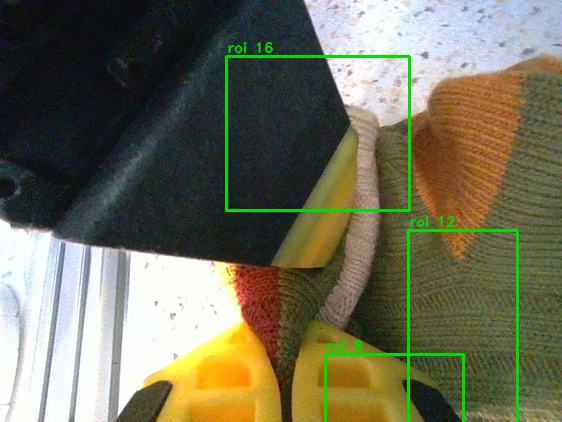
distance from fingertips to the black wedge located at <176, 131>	0.07 meters.
